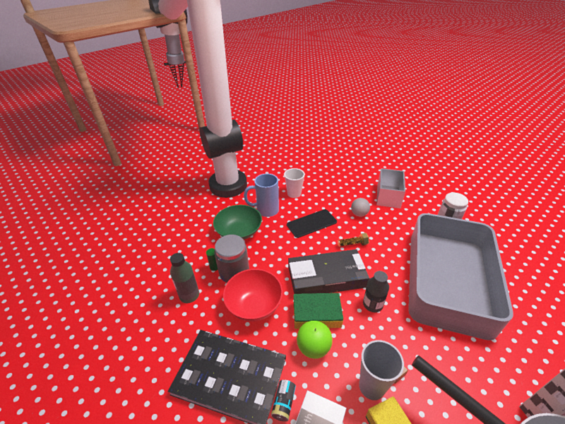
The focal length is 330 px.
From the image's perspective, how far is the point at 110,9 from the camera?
3.938ft

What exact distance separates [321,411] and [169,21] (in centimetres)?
123.1

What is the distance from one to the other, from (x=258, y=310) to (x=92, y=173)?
0.869 m

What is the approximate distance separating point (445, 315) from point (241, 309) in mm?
452

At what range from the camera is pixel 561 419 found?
1.753 feet

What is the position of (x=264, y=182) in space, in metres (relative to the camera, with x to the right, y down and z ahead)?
(-0.056, -0.091, 1.034)

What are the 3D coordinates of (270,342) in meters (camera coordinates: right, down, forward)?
(-0.027, 0.285, 0.732)

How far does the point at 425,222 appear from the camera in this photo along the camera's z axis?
93.8cm

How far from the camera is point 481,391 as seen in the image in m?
0.649

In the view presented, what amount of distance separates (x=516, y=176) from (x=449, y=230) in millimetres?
470

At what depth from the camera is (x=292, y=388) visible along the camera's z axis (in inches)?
24.90

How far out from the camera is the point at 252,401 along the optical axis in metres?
0.625

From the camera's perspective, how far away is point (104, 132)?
1179 millimetres

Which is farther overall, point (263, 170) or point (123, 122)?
point (123, 122)

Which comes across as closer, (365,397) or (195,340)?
(365,397)

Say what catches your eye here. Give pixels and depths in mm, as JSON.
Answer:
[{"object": "jar", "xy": [231, 256], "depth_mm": 783}, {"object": "bowl", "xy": [253, 295], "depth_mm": 820}, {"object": "box", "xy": [328, 272], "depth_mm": 825}, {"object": "cylinder", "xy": [212, 259], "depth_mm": 853}]

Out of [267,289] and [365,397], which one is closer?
[365,397]

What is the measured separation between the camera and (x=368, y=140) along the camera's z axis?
4.531 ft
